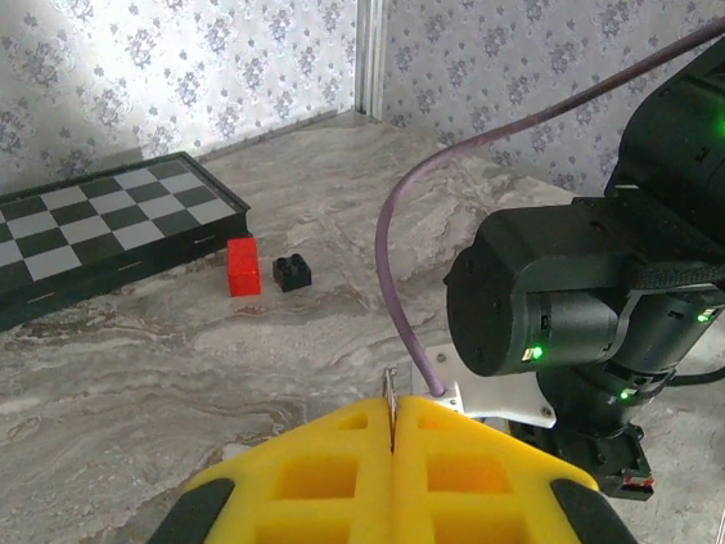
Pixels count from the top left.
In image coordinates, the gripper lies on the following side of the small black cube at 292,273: right.
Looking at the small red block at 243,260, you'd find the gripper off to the right in this shot.
